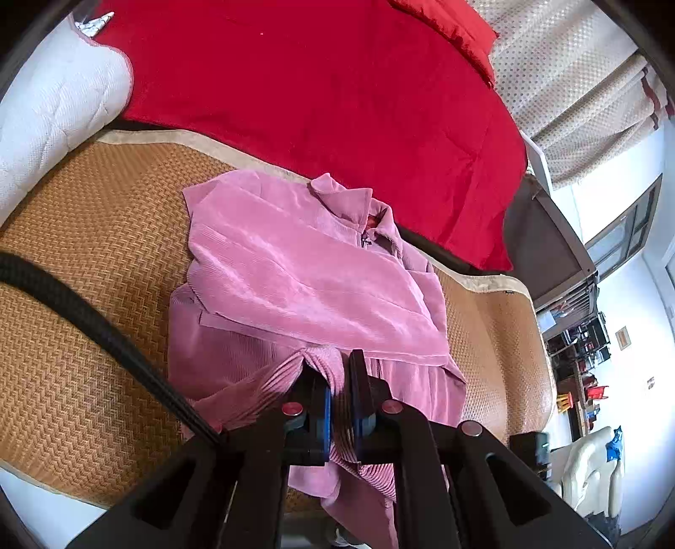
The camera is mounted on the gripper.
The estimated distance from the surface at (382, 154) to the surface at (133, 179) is 47.8 cm.
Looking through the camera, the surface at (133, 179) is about 22.7 cm away.
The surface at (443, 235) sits 64.6 cm from the camera.
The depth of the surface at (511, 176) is 68.9 cm.
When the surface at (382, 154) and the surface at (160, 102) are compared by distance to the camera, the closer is the surface at (160, 102).
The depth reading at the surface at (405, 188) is 55.5 cm.
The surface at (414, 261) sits 44.7 cm from the camera.
